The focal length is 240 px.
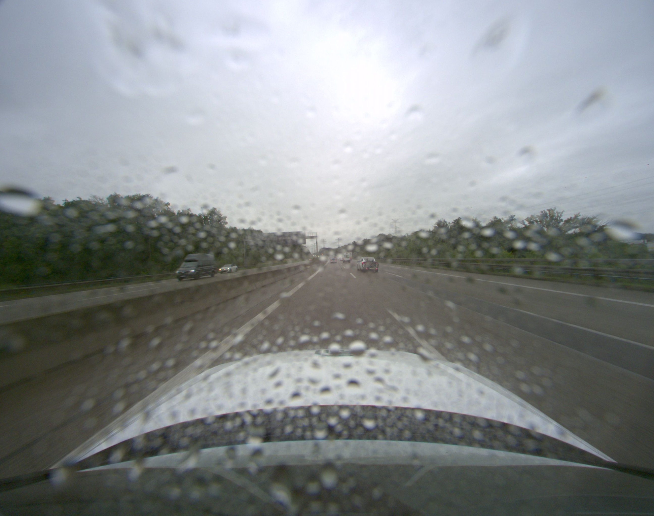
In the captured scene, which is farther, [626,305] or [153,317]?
[626,305]

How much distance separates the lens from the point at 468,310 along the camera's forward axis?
6.80 meters

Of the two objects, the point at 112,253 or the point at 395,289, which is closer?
the point at 395,289

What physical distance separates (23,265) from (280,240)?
7766 centimetres

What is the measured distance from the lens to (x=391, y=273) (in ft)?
73.1

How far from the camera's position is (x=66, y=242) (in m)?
76.8

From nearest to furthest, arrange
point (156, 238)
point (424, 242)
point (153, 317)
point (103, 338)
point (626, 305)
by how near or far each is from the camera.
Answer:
1. point (103, 338)
2. point (153, 317)
3. point (626, 305)
4. point (424, 242)
5. point (156, 238)

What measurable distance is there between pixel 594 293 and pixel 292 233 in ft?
201

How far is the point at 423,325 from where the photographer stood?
5.38 m

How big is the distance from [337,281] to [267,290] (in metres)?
5.23

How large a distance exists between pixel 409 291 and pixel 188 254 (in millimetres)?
78158

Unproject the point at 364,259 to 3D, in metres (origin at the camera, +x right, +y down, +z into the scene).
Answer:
(3.40, 0.27, 24.99)

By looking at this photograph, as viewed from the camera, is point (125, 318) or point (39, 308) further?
point (39, 308)

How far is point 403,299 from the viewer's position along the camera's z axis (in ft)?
28.6

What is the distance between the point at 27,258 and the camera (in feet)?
240

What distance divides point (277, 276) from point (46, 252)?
108 metres

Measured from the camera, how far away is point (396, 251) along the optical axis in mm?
77479

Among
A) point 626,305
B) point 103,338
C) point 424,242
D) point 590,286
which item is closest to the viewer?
point 103,338

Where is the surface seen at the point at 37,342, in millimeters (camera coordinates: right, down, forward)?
(-4253, 1233, 3542)

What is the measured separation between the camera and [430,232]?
52.8 m

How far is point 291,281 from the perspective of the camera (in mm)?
17368

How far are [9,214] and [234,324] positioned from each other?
12100 centimetres

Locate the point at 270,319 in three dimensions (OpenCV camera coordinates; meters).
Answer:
(-1.56, 1.58, 6.24)
